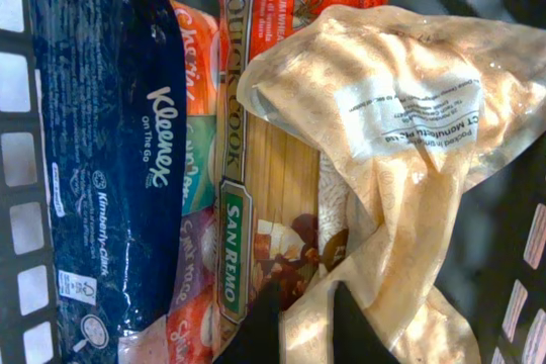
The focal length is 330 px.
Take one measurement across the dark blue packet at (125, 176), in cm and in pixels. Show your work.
Physical span ≈ 6.1 cm
Endpoints: (50, 183), (183, 171)
Apparent span = √((183 − 50)² + (183 − 171)²) = 134 px
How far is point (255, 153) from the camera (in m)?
0.161
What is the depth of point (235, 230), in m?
0.173
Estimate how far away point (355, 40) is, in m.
0.134
